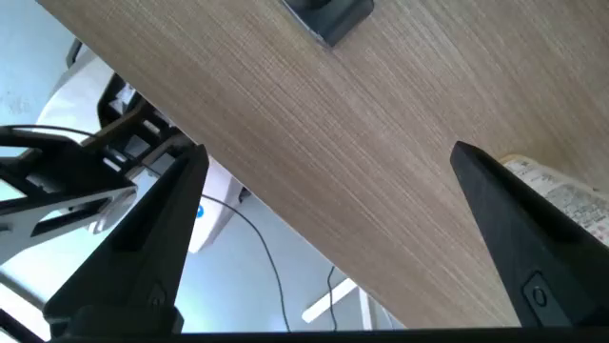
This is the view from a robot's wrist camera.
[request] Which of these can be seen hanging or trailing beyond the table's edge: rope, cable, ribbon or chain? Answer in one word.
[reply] Cable
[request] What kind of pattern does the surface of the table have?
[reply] It has a fine, streaky wood-grain pattern.
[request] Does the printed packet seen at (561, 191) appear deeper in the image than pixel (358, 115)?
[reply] No
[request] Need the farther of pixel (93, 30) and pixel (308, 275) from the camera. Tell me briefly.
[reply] For pixel (93, 30) versus pixel (308, 275), the deeper object is pixel (308, 275).
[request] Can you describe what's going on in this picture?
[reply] The view looks down past two dark gripper fingers at a tabletop that runs diagonally across the frame. A pale item with print on it is partly hidden behind the right finger, and a black object sits at the top edge. Beyond the table's edge there is a pale floor with black and white equipment and a dark cable.
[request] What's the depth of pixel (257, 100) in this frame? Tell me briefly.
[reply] The picture puts pixel (257, 100) at a depth of 25.7 cm.
